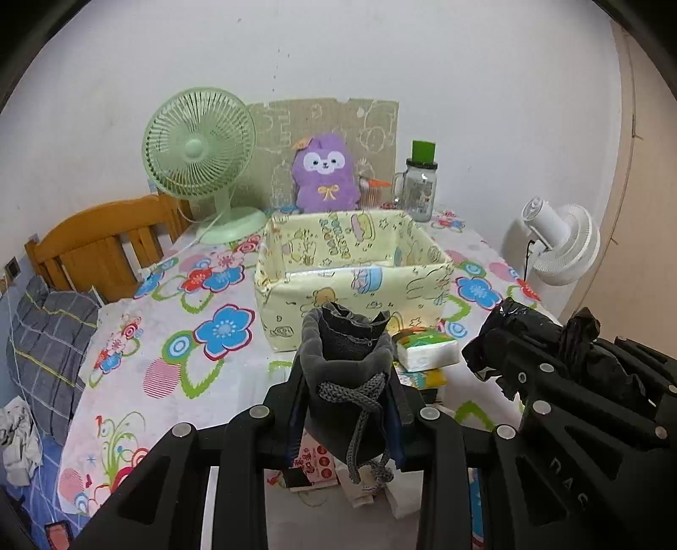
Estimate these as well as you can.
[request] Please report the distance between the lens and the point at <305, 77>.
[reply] 45.0 centimetres
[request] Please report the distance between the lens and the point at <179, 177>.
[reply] 36.4 centimetres
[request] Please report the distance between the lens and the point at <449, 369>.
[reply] 26.3 centimetres
